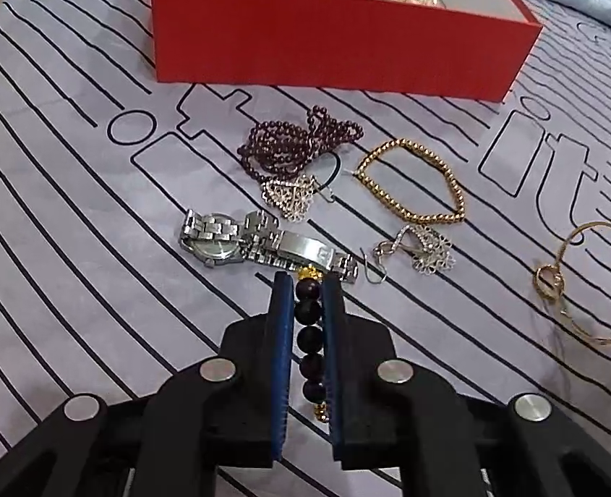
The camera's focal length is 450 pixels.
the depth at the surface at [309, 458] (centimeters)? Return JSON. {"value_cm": 15.9}
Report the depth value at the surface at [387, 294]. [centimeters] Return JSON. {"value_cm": 19.8}
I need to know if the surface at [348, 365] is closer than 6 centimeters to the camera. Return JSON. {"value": false}
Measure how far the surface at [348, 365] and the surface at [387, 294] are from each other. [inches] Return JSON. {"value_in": 4.7}
